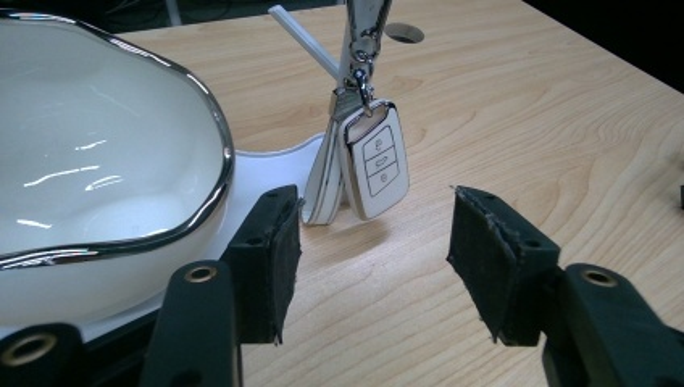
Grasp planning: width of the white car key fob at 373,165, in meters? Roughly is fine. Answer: 0.04 meters.
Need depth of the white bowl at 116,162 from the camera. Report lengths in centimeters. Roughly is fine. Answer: 20 centimeters.
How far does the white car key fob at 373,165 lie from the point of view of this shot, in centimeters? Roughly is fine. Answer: 20 centimeters.
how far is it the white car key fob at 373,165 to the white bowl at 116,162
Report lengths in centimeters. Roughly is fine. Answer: 14 centimeters.
